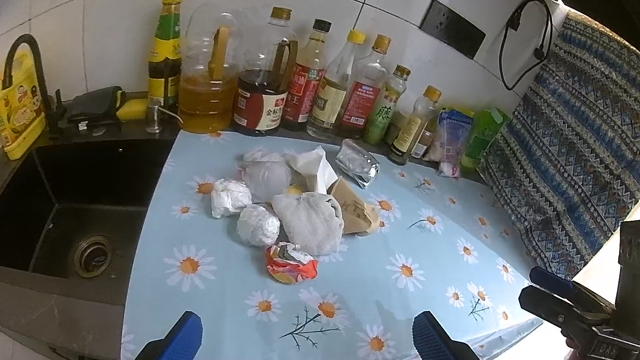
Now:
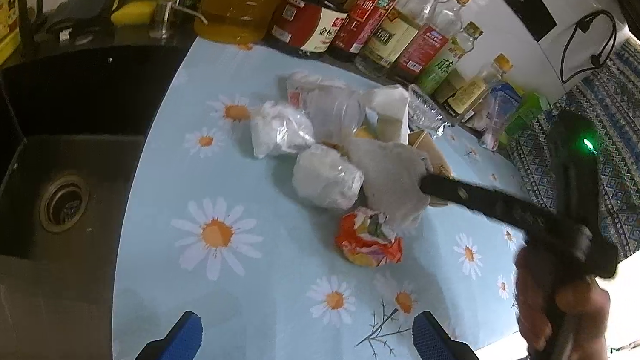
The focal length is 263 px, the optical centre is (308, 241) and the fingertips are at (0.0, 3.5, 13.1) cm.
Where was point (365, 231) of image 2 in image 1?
[277, 256]
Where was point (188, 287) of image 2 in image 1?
[171, 296]
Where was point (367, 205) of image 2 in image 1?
[288, 241]
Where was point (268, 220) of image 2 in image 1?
[221, 256]
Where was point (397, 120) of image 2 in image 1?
[314, 175]
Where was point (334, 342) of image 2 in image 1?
[263, 334]
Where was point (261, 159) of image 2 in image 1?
[219, 218]
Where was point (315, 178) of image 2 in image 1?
[247, 226]
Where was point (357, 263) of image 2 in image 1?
[281, 280]
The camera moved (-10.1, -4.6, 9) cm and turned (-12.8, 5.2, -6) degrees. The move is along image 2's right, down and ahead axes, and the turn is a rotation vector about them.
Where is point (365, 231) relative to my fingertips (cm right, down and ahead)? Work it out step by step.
Match in image 1: (277, 256)
Lens distortion: small
With the camera's turn undone = (277, 256) rotated by (12.8, -5.2, 6) degrees = (254, 192)
Disparity in x = 254 - 365 = -111 px
Pixels from centre = 254 - 308 = -54 px
Depth = (focal length · move right - pixels from centre · move ahead) / disparity = (263 · (-10.1) - (-54) · 9) / (-111) = (-2656.3 - (-486)) / (-111) = -2170.3 / (-111) = 19.6 cm
Right of the camera = (x - centre x) · depth / focal length = (365 - 308) · 19.6 / 263 = 4.2 cm
Down from the camera = (y - centre y) · depth / focal length = (231 - 241) · 19.6 / 263 = -0.7 cm
Offset = (right, down, depth) - fingertips = (4.2, -0.7, 19.6) - (0.0, 3.5, 13.1) = (4.2, -4.2, 6.5) cm
Between the fingers? no
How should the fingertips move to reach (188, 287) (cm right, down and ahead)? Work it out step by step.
Match in image 1: (171, 296)
Lens distortion: significant, but it mostly cancels in the depth
With the camera's turn undone = (171, 296) rotated by (12.8, -5.2, 6) degrees = (139, 221)
Disparity in y = 221 - 287 = -66 px
Pixels from centre = 221 - 241 = -20 px
Depth = (focal length · move down - pixels from centre · move ahead) / disparity = (263 · (-4.6) - (-20) · 9) / (-66) = (-1209.8 - (-180)) / (-66) = -1029.8 / (-66) = 15.6 cm
Right of the camera ≈ -7.8 cm
Down from the camera ≈ 3.0 cm
Offset = (right, down, depth) - fingertips = (-7.8, 3.0, 15.6) - (0.0, 3.5, 13.1) = (-7.8, -0.5, 2.5) cm
Between the fingers? no
